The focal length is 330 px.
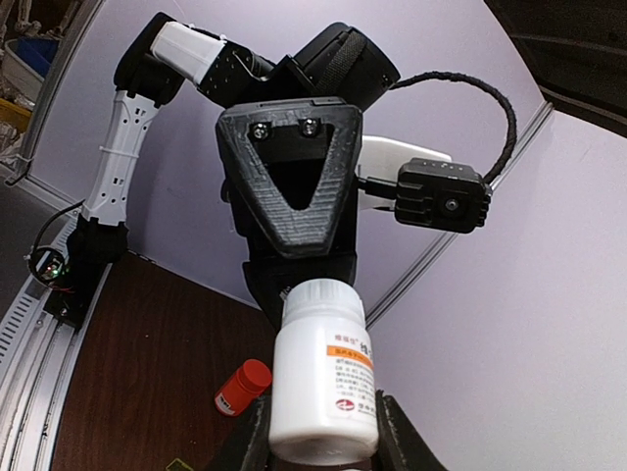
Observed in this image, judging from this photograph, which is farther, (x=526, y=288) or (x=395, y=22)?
(x=526, y=288)

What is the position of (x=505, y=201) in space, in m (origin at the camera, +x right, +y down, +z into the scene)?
(0.510, -0.086, 0.811)

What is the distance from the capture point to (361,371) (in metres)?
0.09

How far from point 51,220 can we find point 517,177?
3.573 ft

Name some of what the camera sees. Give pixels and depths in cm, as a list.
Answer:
- orange label (349, 355): 8.9 cm

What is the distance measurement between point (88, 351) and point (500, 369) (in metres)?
0.79

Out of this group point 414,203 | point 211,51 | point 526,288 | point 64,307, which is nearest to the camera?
point 414,203

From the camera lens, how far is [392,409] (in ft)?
0.26

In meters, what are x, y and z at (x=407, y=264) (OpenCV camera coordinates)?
(0.256, 0.090, 0.937)

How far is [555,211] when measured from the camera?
666 millimetres

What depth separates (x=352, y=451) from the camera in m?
0.07

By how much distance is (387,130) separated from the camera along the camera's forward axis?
0.71 metres

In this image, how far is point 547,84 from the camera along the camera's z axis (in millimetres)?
2464

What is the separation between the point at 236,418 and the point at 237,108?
1.697 ft

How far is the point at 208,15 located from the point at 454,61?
53.8 cm

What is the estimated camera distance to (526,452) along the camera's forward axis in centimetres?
47.5

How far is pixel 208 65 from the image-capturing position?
27.6cm

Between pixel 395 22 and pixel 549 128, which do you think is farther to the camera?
pixel 549 128
